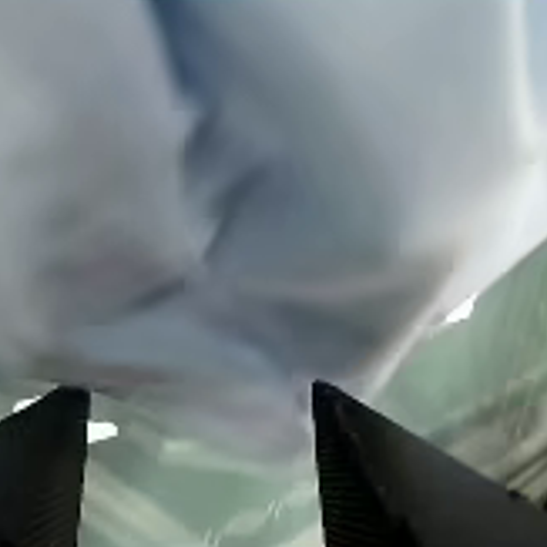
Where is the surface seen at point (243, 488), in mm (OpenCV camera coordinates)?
(-10, 75, 278)

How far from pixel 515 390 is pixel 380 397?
0.551ft

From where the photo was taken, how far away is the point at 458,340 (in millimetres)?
401

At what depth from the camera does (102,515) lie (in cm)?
22.5

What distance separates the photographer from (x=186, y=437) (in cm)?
24.3

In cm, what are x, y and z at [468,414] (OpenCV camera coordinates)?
(10.4, 7.5, 43.8)

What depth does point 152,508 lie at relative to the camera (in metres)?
0.24

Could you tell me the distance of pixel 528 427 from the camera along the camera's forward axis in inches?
20.91

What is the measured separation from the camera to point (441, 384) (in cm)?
39.9

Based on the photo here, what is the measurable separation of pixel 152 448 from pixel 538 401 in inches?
14.28

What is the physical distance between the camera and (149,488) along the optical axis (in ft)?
0.78

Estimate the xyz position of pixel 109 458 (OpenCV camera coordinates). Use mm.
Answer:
(-46, 51, 221)

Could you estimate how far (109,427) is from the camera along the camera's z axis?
0.714ft

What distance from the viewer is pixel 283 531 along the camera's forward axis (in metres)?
0.31
